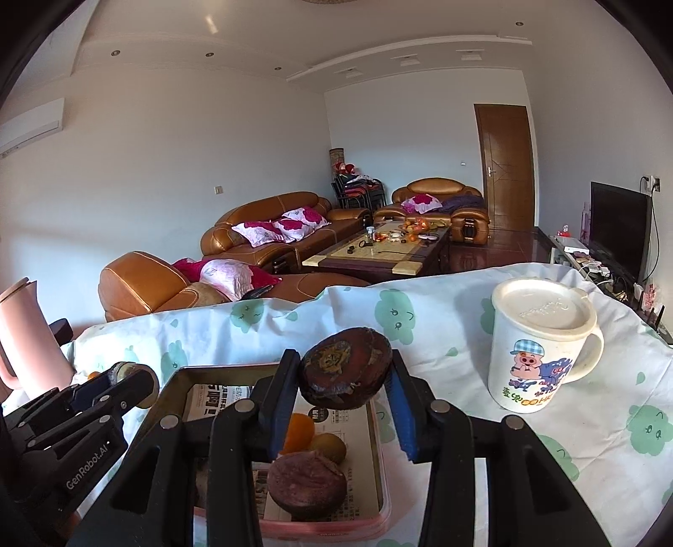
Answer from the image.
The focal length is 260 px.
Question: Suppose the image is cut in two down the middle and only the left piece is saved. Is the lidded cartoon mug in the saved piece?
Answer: no

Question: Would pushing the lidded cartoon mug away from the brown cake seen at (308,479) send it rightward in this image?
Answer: yes

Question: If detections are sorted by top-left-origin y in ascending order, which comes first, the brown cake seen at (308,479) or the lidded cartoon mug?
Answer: the lidded cartoon mug

